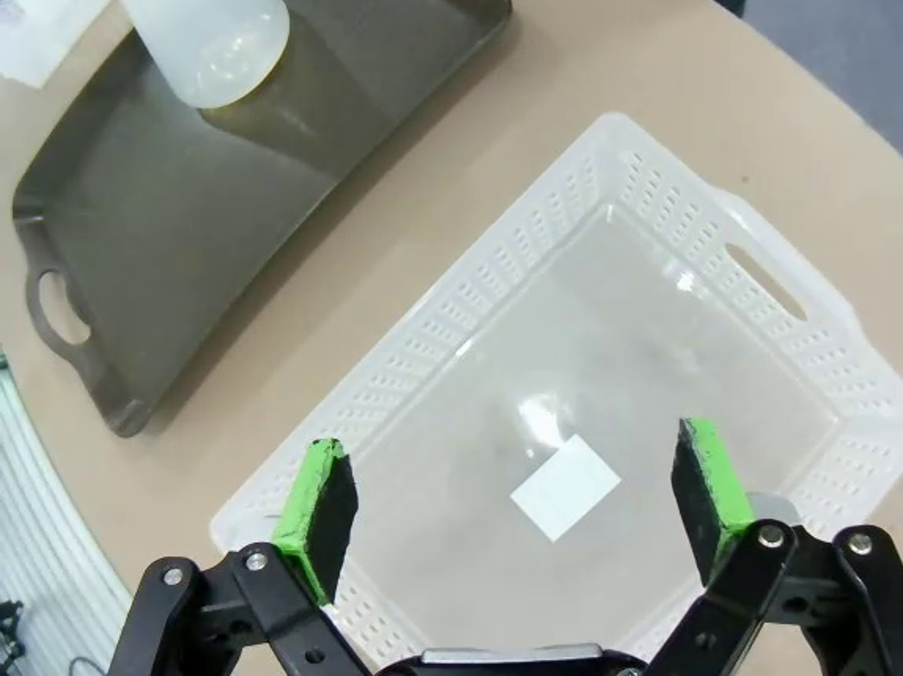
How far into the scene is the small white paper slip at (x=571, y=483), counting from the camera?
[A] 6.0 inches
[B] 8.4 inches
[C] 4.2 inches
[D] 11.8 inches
D
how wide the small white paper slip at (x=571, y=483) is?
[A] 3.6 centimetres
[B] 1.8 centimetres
A
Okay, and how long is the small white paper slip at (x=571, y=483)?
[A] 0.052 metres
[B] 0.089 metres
A
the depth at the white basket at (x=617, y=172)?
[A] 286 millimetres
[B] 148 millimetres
A
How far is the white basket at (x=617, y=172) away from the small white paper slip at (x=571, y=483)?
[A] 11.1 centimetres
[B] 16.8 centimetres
B
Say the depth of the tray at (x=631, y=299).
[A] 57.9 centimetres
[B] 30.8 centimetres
B
